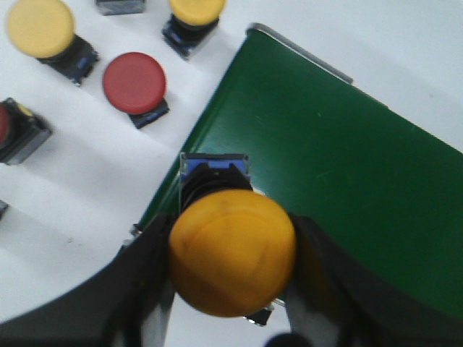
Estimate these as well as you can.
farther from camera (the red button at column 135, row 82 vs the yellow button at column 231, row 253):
red button
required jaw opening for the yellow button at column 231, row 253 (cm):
3.7
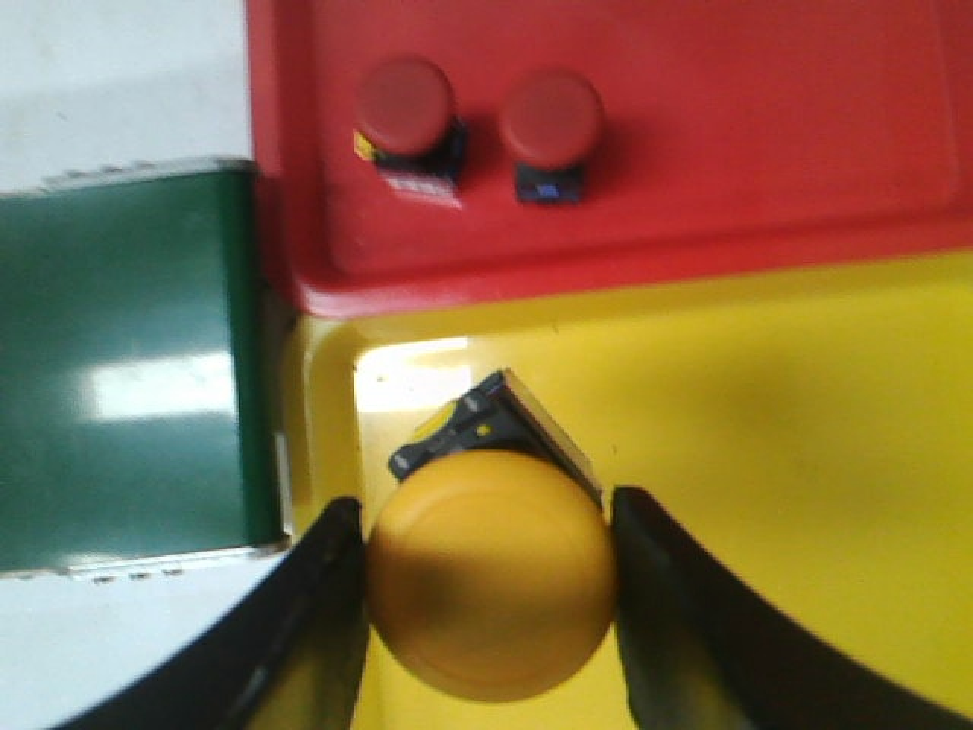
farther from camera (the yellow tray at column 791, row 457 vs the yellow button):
yellow tray
